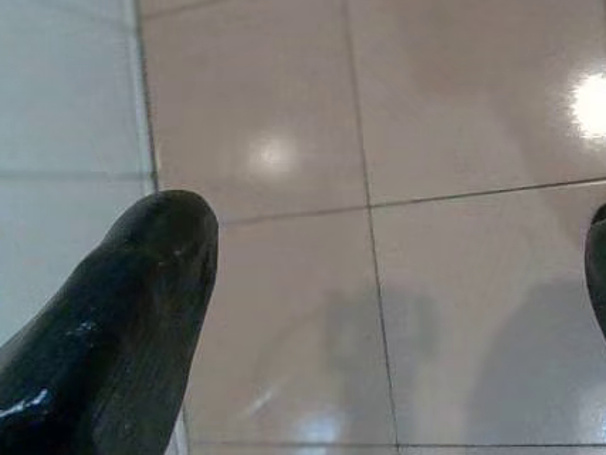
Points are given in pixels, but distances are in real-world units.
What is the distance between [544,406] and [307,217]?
0.346m

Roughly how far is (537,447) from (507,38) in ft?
1.487

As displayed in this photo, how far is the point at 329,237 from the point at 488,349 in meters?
0.225

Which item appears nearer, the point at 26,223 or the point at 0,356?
the point at 0,356

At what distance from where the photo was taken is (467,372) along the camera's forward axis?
65.1 centimetres

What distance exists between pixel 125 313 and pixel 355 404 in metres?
0.680

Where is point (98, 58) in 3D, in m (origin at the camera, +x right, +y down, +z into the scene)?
(-0.247, -0.206, 0.720)

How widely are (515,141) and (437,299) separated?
20.1 cm

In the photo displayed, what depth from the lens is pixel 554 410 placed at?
61.7cm

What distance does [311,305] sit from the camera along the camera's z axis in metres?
0.720

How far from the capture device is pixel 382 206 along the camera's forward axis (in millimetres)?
674

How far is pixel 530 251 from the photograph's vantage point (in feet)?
2.008

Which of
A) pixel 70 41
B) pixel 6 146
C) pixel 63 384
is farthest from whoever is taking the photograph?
pixel 70 41

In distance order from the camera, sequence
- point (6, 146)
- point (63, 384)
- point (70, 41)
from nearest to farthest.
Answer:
1. point (63, 384)
2. point (6, 146)
3. point (70, 41)

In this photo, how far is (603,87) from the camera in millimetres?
569

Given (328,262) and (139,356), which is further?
(328,262)

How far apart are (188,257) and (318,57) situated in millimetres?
636

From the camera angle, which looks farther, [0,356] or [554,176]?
[554,176]

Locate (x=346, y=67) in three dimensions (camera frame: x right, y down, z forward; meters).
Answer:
(0.053, -0.191, 0.674)

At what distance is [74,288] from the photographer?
7.2cm

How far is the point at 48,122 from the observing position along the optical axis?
2.086 ft

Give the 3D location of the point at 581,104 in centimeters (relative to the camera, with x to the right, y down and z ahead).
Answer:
(29.6, -13.1, 57.9)

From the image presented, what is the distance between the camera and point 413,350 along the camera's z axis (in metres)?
0.675
